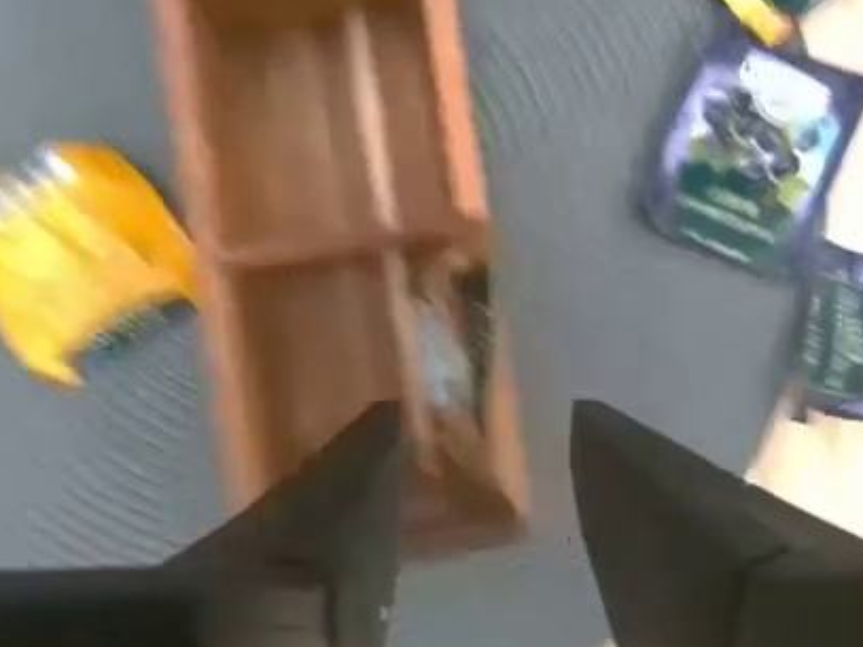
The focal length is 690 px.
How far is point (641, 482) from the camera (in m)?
0.080
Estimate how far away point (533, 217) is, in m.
0.234
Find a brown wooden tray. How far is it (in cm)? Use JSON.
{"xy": [314, 73], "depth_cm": 22.0}
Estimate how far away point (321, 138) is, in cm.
22.1
